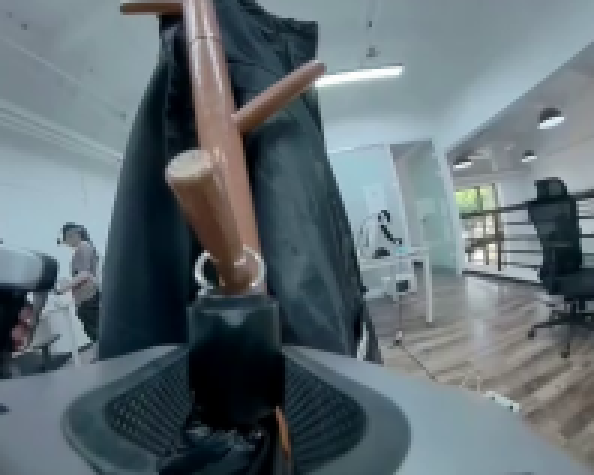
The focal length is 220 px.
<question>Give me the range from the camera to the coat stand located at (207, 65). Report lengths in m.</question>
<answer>Roughly 0.14 m.</answer>
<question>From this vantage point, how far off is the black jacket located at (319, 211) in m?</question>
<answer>Roughly 0.17 m.</answer>
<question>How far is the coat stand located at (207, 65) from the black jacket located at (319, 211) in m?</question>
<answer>Roughly 0.15 m.</answer>
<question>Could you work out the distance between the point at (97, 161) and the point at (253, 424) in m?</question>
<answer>Roughly 4.22 m.</answer>
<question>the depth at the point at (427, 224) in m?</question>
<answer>Roughly 3.85 m.</answer>
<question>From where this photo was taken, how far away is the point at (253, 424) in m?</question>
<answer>Roughly 0.09 m.</answer>
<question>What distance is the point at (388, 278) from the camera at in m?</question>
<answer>Roughly 3.14 m.</answer>
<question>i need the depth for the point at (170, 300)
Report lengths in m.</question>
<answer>Roughly 0.17 m.</answer>
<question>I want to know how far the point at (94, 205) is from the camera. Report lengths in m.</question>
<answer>Roughly 2.44 m.</answer>
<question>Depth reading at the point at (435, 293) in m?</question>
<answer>Roughly 2.95 m.</answer>
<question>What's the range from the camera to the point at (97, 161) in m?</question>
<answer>Roughly 2.55 m.</answer>
